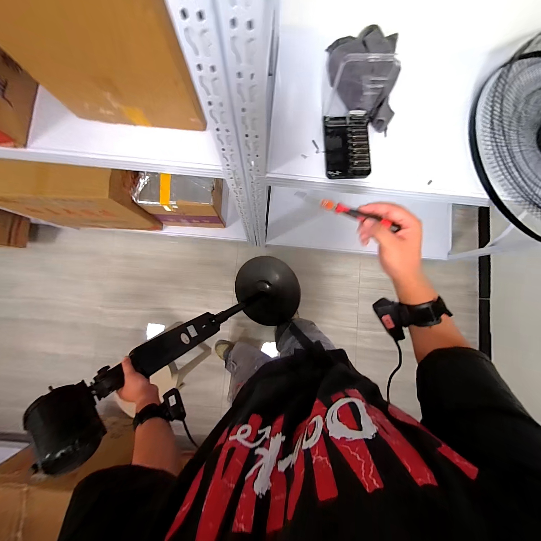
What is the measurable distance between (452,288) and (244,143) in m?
1.655

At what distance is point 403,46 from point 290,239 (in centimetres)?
89.9

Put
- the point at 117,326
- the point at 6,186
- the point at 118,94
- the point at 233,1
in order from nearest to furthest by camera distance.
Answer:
the point at 233,1, the point at 118,94, the point at 6,186, the point at 117,326

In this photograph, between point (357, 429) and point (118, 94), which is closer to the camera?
point (357, 429)

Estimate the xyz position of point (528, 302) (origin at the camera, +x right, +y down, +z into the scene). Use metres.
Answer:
(1.275, 0.157, 1.128)

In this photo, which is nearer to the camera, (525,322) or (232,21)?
(232,21)

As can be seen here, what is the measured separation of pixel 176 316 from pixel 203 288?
0.848 ft

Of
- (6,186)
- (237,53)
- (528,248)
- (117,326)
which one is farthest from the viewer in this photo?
(117,326)

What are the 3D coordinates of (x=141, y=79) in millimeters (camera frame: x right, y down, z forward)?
(-297, -441, 526)

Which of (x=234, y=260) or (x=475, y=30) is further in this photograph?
(x=234, y=260)

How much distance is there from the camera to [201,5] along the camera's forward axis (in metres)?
0.245

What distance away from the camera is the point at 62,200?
0.935 meters

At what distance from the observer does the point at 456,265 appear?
4.807 feet

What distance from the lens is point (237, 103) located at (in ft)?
1.184

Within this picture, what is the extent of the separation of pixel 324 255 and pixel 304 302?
1.091ft

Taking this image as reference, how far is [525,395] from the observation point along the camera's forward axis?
111.4 cm

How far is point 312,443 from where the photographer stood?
24.6 cm

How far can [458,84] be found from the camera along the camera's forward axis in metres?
0.585

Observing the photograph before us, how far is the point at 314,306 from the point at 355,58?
4.019 feet

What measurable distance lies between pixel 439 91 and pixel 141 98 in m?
0.762

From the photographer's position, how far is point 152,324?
1464mm

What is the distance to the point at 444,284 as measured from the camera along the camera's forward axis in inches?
59.63

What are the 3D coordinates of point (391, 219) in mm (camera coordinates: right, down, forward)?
(178, -75, 334)
